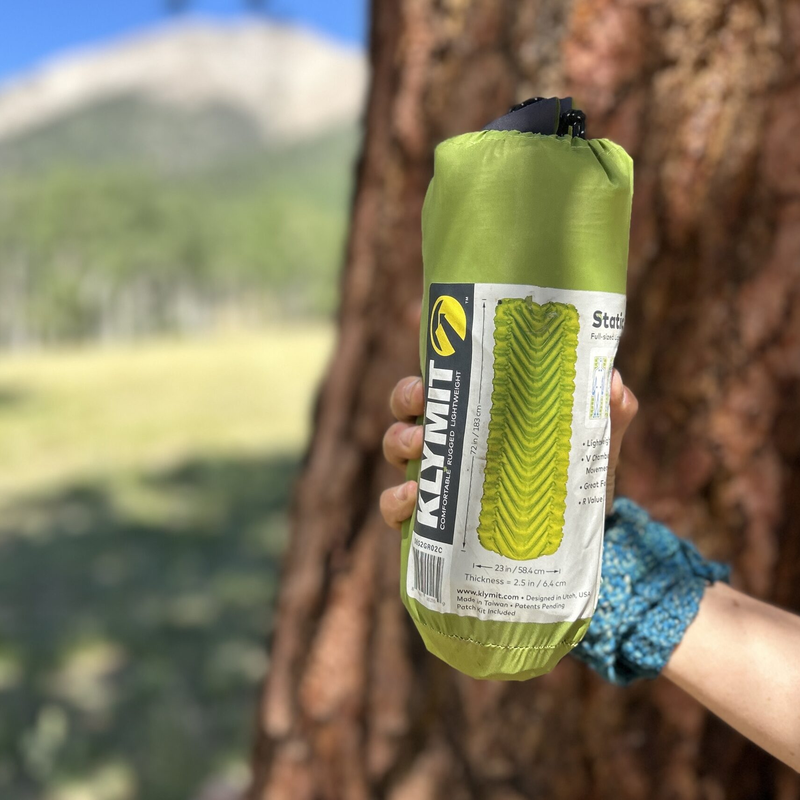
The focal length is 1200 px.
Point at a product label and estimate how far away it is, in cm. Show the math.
Pixel: (513, 451)
Edge pixels: (499, 619), (528, 286)
Apparent size = √((528 - 499)² + (619 - 286)²) = 334 px
Actual size ≈ 12.9 cm
Depth = focal length · actual size / apparent size = 1200 · 12.9 / 334 = 46.3 cm
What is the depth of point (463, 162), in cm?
46.3
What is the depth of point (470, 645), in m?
0.471
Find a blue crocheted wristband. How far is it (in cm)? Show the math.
Pixel: (644, 596)
Edge pixels: (620, 683), (661, 524)
Apparent size = √((661 - 620)² + (683 - 524)²) = 164 px
Actual size ≈ 7.0 cm
Depth = focal length · actual size / apparent size = 1200 · 7.0 / 164 = 51.2 cm
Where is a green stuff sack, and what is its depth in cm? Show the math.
Pixel: (516, 390)
Edge pixels: (492, 678), (540, 102)
Apparent size = √((540 - 492)² + (678 - 102)²) = 578 px
Actual size ≈ 22.2 cm
Depth = focal length · actual size / apparent size = 1200 · 22.2 / 578 = 46.1 cm
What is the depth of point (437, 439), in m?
0.470
